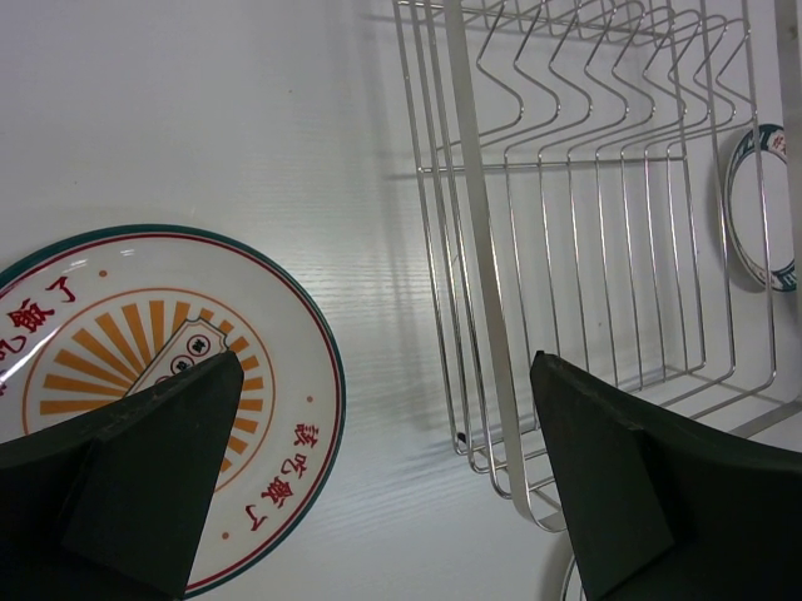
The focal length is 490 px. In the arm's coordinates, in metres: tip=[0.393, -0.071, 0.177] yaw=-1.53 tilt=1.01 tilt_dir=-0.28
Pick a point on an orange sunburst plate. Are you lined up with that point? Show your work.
Orange sunburst plate: at (151, 363)
Going straight down, the gripper lands at: (273, 347)
Offset right in the picture ~ -0.065 m
Offset up in the picture ~ -0.007 m
Picture right, in the arm's axes = (cos(yaw), sin(yaw)) = (cos(-1.53), sin(-1.53)) = (0.041, -0.999)
Picture up, in the arm's axes = (-sin(yaw), cos(yaw)) = (0.999, 0.041)
Move = offset right * picture right + offset up * picture up = -0.065 * (0.041, -0.999) + (-0.007) * (0.999, 0.041) = (-0.010, 0.065) m
Target = tip + move = (0.393, -0.071) + (-0.010, 0.065) = (0.383, -0.006) m
Length of the move = sqrt((-0.010)**2 + 0.065**2) = 0.066 m
Lined up (within 0.02 m)? 0.066 >= 0.02, so no
